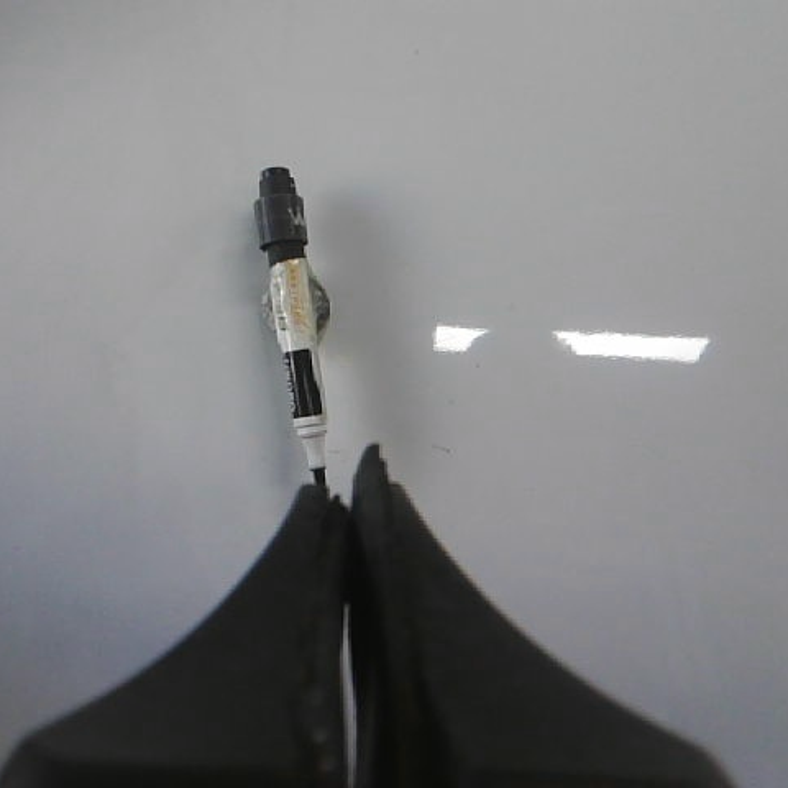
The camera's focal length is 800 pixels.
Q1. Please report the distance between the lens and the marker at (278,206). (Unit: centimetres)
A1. 33.9 centimetres

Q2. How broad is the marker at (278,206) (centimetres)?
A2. 1.7 centimetres

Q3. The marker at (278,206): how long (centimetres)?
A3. 13.1 centimetres

